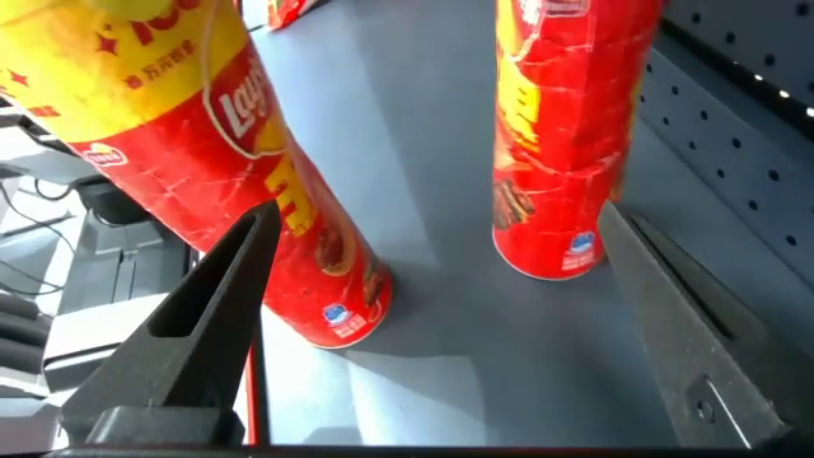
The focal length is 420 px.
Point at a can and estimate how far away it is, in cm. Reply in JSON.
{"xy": [136, 74], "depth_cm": 10.2}
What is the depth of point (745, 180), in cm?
21.6
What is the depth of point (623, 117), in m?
0.14
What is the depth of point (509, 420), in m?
0.19
